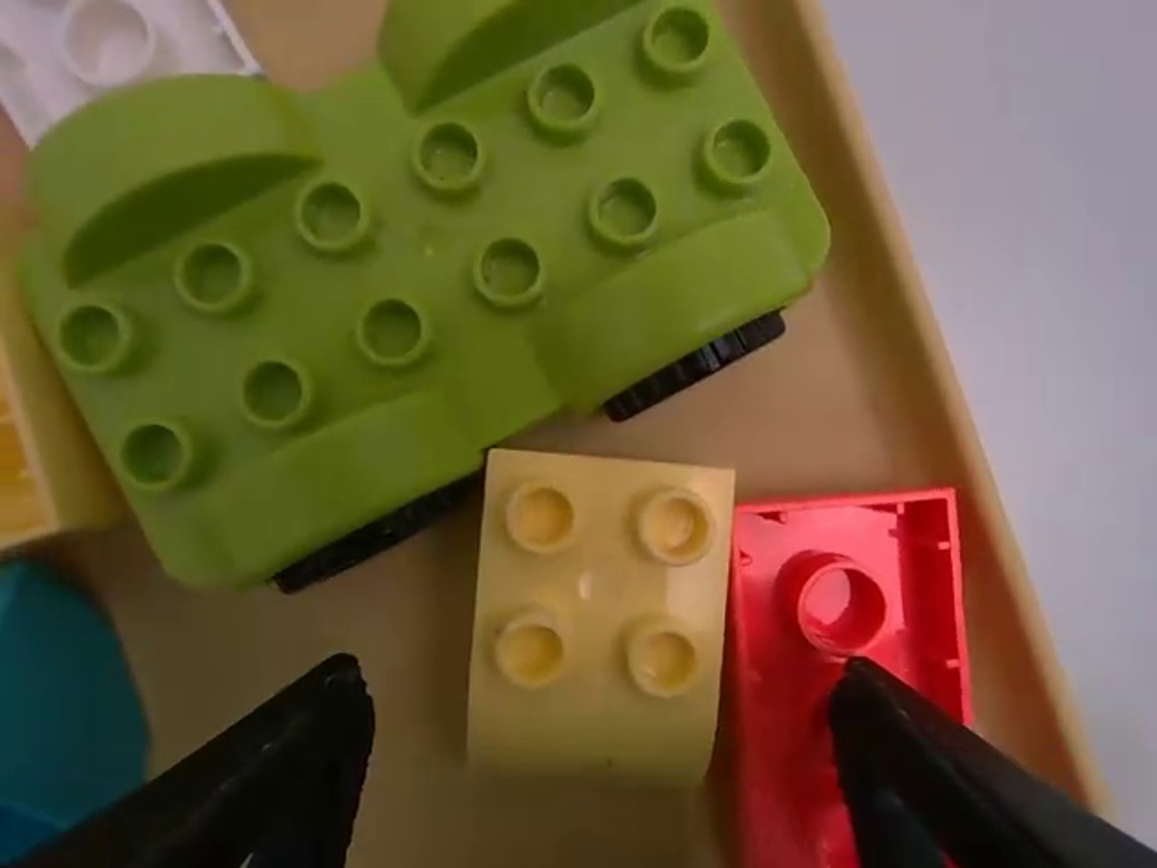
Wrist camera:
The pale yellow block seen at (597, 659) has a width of 3.1 cm.
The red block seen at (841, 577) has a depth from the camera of 10.1 cm.
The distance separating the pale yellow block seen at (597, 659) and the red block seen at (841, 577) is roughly 3.8 cm.
